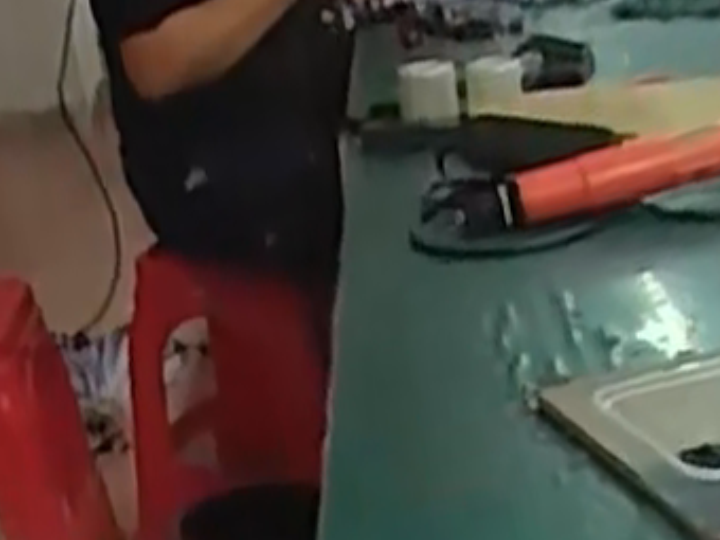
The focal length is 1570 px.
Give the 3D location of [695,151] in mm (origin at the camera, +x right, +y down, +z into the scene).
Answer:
(251, -88, 1180)

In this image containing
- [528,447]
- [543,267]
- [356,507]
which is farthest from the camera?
[543,267]

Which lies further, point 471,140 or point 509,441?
point 471,140

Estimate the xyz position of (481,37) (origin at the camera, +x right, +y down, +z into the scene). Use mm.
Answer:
(166, -316, 2165)

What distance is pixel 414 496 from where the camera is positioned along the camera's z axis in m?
0.742

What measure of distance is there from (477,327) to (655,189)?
25.8 centimetres

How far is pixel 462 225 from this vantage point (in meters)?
1.204

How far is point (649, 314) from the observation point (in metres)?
0.945

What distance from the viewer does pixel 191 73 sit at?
2502 mm

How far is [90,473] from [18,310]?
42.6 centimetres

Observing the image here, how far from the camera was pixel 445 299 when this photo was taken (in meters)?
1.082

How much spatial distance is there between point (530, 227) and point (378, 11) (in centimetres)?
135.7

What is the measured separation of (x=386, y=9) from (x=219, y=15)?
0.929 ft

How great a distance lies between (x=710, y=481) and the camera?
2.236ft

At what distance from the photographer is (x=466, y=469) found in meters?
0.768

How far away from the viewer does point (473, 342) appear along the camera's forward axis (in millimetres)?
983

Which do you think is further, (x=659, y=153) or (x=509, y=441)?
(x=659, y=153)

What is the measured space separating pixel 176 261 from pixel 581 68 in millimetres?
1222

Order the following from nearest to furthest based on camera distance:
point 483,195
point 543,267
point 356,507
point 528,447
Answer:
point 356,507 < point 528,447 < point 543,267 < point 483,195

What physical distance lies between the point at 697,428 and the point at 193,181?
1.963 m

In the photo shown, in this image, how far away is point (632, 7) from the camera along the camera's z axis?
81.10 inches

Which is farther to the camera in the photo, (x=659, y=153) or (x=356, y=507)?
(x=659, y=153)

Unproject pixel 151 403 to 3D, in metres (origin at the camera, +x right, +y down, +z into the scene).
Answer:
(-0.373, 0.238, 2.789)
